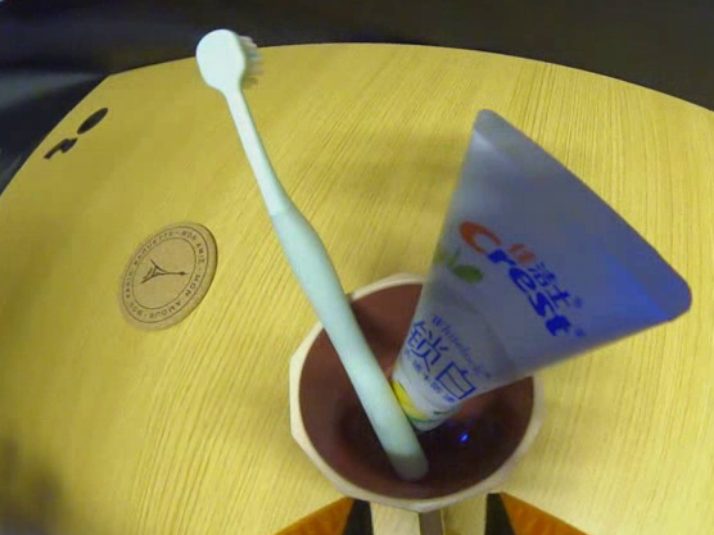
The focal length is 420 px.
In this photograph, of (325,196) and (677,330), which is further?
(325,196)

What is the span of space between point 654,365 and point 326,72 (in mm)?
395

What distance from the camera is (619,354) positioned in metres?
0.183

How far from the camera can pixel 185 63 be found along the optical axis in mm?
498

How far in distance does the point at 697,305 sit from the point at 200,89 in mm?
542

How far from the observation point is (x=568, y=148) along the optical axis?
259 mm

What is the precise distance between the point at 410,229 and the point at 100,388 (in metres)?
0.271

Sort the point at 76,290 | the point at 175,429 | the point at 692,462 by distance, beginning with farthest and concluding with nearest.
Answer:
the point at 76,290 > the point at 175,429 > the point at 692,462

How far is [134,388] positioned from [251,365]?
0.104m

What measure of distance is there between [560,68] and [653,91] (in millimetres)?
91

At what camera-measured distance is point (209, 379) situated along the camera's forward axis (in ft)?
0.799

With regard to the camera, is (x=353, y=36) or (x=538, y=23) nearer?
(x=538, y=23)

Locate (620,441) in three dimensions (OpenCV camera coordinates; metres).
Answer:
(0.133, 0.099, 0.160)

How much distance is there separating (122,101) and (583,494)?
72.3 centimetres

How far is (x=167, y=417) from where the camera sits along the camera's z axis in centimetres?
23.9

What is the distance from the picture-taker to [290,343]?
0.240 meters

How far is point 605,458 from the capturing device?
15.8 cm

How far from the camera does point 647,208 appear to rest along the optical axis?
0.221 m

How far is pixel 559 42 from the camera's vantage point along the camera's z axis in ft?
0.935

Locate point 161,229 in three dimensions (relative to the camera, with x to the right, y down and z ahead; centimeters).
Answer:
(-16.9, -4.1, 32.5)

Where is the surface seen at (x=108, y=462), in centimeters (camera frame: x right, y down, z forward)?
(-19.5, 15.2, 23.4)

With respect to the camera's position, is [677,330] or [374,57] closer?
[677,330]

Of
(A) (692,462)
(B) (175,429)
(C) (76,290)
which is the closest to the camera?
(A) (692,462)
